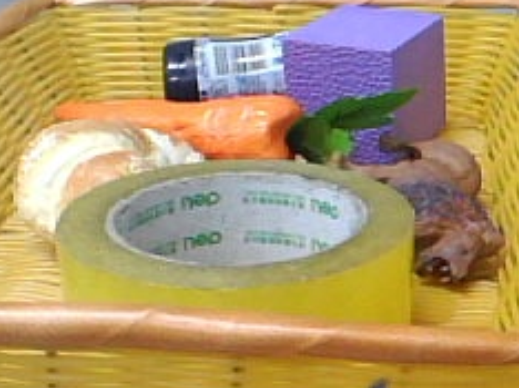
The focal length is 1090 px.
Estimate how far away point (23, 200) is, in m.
0.428
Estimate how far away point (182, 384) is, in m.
0.269
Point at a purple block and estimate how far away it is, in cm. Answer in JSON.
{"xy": [364, 60], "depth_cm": 51.0}
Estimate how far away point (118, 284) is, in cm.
30.0
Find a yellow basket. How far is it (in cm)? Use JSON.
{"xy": [169, 371], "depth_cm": 26.5}
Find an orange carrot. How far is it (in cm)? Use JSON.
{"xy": [178, 116], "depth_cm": 51.5}
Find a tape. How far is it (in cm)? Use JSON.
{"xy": [238, 242], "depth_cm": 38.4}
